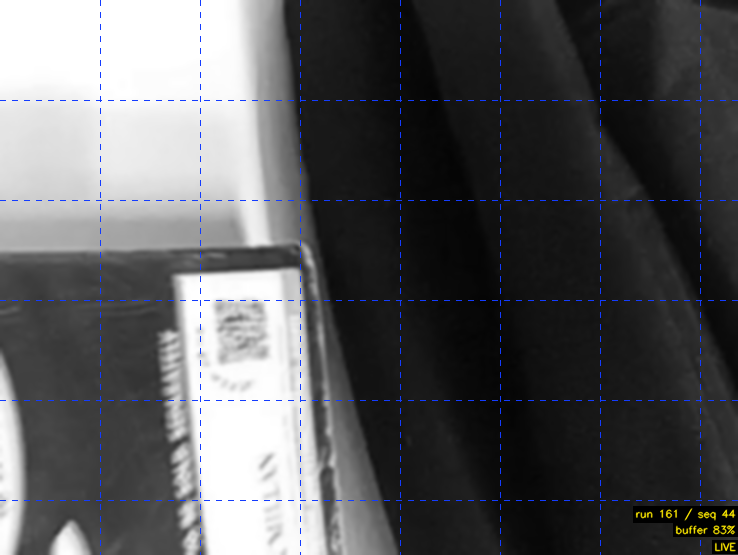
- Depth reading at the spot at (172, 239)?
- 18.2 cm from the camera.
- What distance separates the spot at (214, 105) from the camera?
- 19.1 cm from the camera.
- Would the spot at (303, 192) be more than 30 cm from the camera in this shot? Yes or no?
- no
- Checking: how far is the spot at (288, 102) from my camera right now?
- Looks like 20.6 cm.
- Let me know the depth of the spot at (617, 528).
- I'd estimate 19.4 cm.
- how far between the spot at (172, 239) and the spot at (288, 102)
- Somewhere around 4.9 cm.
